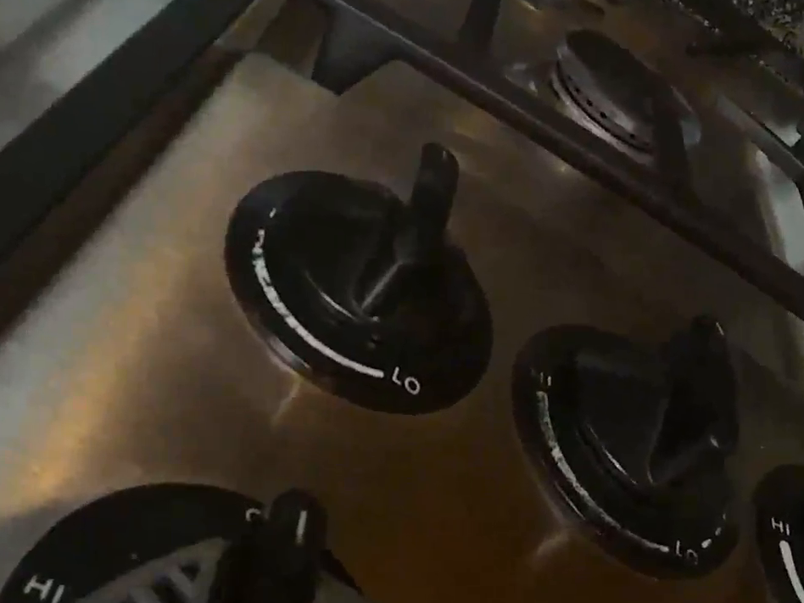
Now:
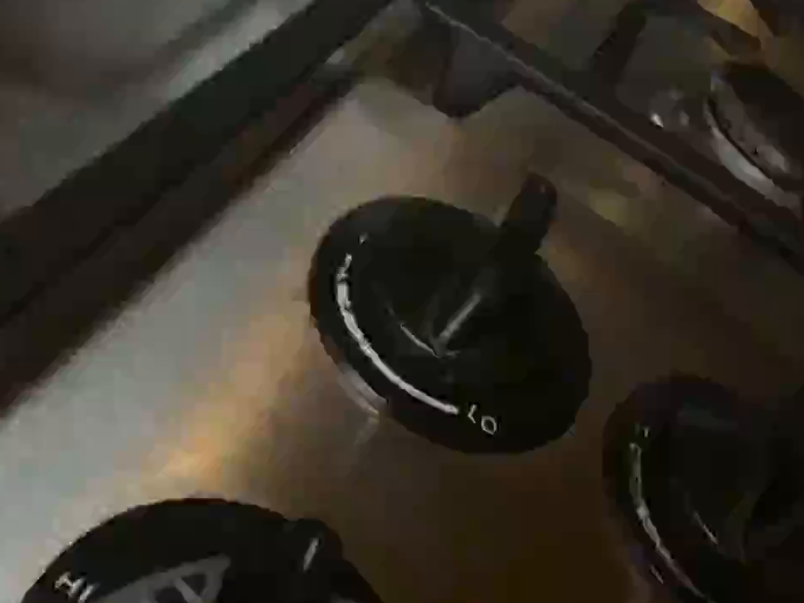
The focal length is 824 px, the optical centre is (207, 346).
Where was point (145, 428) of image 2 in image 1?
[85, 419]
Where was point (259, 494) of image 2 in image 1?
[205, 473]
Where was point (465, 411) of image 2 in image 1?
[390, 374]
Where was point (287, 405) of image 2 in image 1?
[217, 381]
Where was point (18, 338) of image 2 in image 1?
out of view
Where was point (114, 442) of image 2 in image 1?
[56, 436]
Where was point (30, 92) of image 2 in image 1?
out of view
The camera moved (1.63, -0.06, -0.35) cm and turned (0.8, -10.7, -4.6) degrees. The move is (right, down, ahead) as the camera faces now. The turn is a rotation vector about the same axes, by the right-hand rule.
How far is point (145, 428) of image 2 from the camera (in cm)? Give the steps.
Same point in image 1: (85, 419)
Lens distortion: small
With the camera's turn undone = (85, 419) rotated by (-0.8, 10.7, 4.6) degrees = (234, 426)
Disparity in x = 234 - 145 = 89 px
Pixels from centre = 234 - 207 = 27 px
Depth = (focal length · move right - pixels from centre · move ahead) / disparity = (824 · 1.63 - 27 · (-0.35)) / 89 = (1343.12 - (-9.45)) / 89 = 1352.57 / 89 = 15.2 cm
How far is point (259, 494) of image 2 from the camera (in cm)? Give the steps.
Same point in image 1: (205, 473)
Lens distortion: small
With the camera's turn undone = (205, 473) rotated by (-0.8, 10.7, 4.6) degrees = (350, 493)
Disparity in x = 350 - 259 = 91 px
Pixels from centre = 350 - 207 = 143 px
Depth = (focal length · move right - pixels from centre · move ahead) / disparity = (824 · 1.63 - 143 · (-0.35)) / 91 = (1343.12 - (-50.05)) / 91 = 1393.17 / 91 = 15.3 cm
